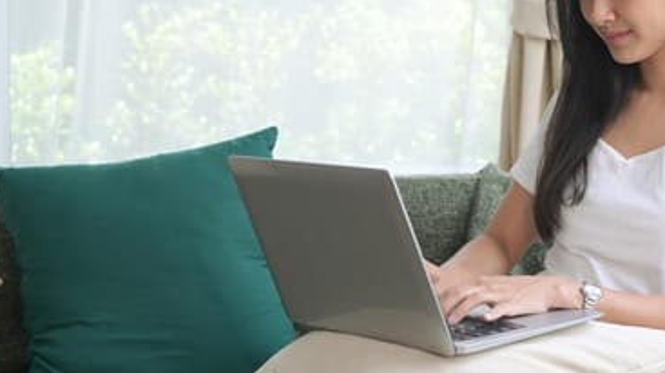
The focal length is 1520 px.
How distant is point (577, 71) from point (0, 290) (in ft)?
3.53

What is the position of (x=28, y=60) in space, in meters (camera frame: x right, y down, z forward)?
(-0.70, -0.29, 3.51)

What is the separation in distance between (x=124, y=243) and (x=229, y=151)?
0.25 metres

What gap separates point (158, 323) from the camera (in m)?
2.50

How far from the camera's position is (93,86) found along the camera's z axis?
3.47 meters

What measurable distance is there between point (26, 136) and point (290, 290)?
1.66m

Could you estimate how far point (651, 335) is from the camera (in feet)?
6.14

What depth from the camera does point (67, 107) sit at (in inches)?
138

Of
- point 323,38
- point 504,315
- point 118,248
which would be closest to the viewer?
point 504,315

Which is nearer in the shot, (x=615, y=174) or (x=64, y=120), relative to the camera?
(x=615, y=174)

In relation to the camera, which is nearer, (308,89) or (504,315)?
(504,315)

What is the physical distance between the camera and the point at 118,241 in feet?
8.30

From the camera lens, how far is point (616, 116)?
89.7 inches

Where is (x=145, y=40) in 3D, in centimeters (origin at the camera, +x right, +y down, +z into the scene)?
(-43, -33, 349)

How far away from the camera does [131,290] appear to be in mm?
2512

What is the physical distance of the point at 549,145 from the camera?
90.9 inches

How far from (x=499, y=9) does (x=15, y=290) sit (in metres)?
1.38

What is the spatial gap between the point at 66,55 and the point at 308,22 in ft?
1.83

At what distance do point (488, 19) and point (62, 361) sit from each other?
4.78ft

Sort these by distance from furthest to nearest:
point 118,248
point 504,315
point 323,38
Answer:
point 323,38, point 118,248, point 504,315

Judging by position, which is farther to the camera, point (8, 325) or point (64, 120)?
point (64, 120)

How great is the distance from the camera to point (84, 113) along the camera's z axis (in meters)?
3.48

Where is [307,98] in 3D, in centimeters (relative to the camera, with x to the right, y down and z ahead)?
(-6, -20, 351)
